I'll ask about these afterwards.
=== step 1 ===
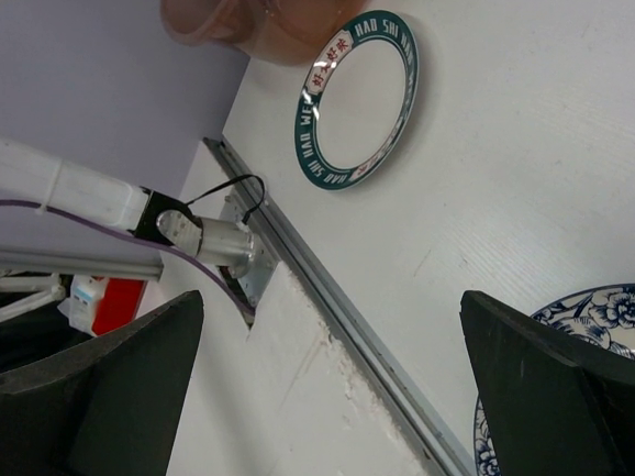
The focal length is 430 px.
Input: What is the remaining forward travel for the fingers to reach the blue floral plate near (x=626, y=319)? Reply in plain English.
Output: It's 49 mm.
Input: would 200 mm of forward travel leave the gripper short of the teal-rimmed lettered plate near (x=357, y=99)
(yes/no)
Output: Yes
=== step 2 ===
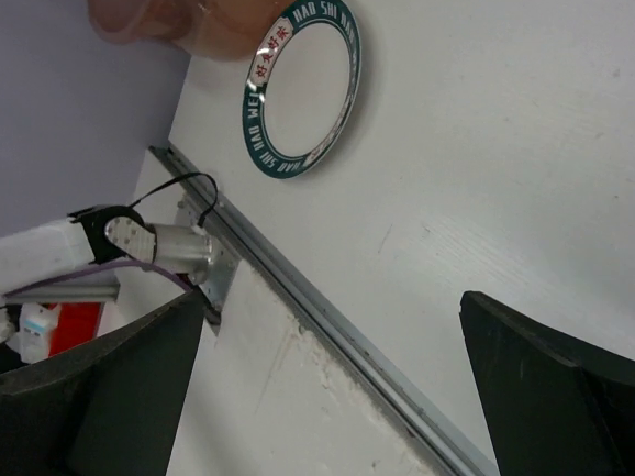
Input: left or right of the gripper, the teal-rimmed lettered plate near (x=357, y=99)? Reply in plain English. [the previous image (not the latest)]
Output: Right, as far as I can tell.
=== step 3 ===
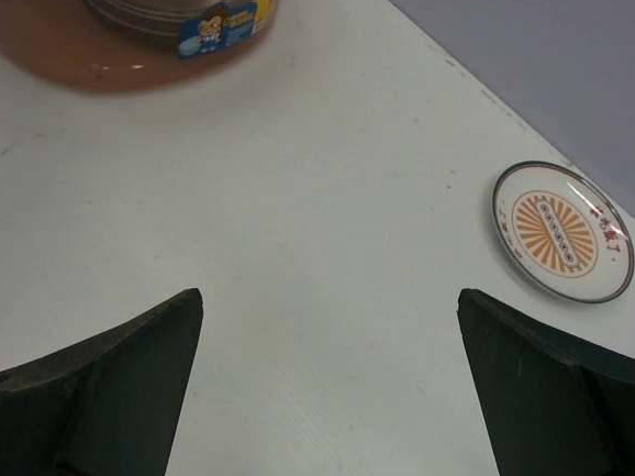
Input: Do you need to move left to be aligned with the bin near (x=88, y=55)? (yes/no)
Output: Yes
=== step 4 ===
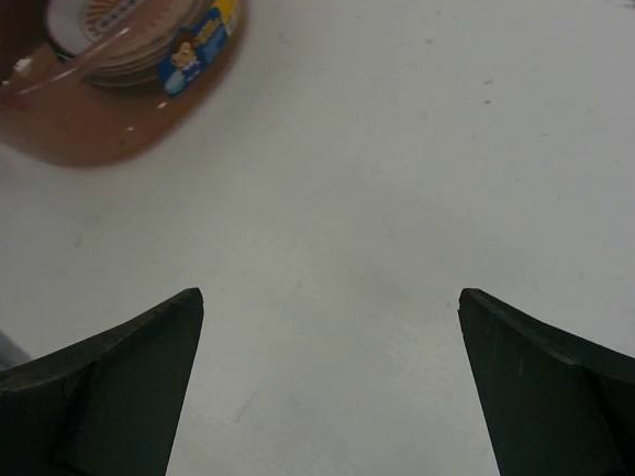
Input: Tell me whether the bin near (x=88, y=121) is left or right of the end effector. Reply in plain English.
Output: I'm going with left.
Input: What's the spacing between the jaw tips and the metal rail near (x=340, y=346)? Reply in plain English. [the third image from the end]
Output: I'd put it at 283 mm.
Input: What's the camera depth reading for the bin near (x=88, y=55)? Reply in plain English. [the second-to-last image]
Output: About 437 mm.
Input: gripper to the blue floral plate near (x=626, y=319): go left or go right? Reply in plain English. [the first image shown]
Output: The blue floral plate near (x=626, y=319)? right.
